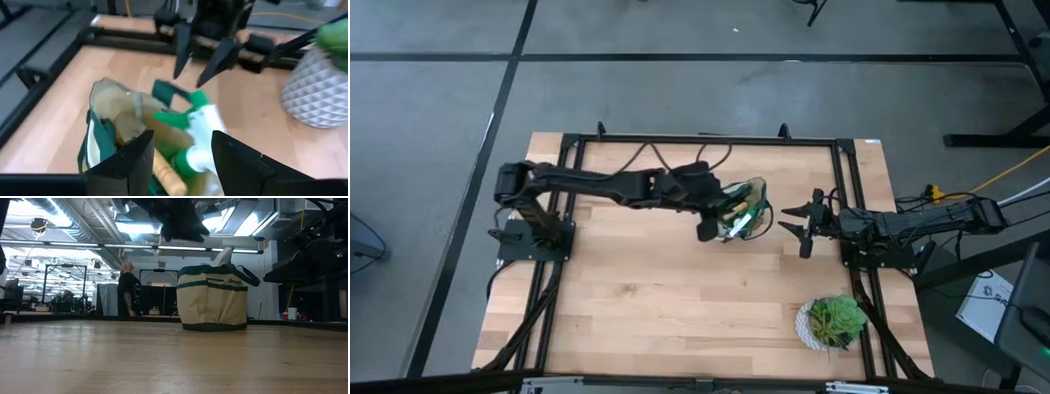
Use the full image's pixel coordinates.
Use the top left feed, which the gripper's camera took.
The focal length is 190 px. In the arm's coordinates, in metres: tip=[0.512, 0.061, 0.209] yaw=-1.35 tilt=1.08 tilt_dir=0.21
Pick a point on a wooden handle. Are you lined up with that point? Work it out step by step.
Wooden handle: pixel (166, 172)
Spot straight below the gripper: (175, 182)
Gap right in the picture ≈ -0.007 m
Gap up in the picture ≈ 0.011 m
Picture right, in the arm's axes = (cos(yaw), sin(yaw)) = (cos(-1.35), sin(-1.35)) = (0.219, -0.976)
Picture up, in the arm's axes = (-sin(yaw), cos(yaw)) = (0.976, 0.219)
Move = gap right × picture right + gap up × picture up = -0.007 × (0.219, -0.976) + 0.011 × (0.976, 0.219) = (0.009, 0.009) m
Goal = tip + move = (0.512, 0.061) + (0.009, 0.009) = (0.521, 0.070) m
Distance to move = √(0.009² + 0.009²) = 0.013 m
Lined up (within 0.02 m)? 0.013 < 0.02, so yes
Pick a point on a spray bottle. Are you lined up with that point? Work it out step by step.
Spray bottle: pixel (201, 129)
Spot straight below the gripper: (175, 182)
Gap right in the picture ≈ 0.021 m
Gap up in the picture ≈ 0.031 m
Picture right, in the arm's axes = (cos(yaw), sin(yaw)) = (cos(-1.35), sin(-1.35)) = (0.219, -0.976)
Picture up, in the arm's axes = (-sin(yaw), cos(yaw)) = (0.976, 0.219)
Move = gap right × picture right + gap up × picture up = 0.021 × (0.219, -0.976) + 0.031 × (0.976, 0.219) = (0.035, -0.014) m
Goal = tip + move = (0.512, 0.061) + (0.035, -0.014) = (0.547, 0.047) m
Distance to move = √(0.035² + (-0.014)²) = 0.038 m
Lined up (within 0.02 m)? 0.038 ≥ 0.02, so no
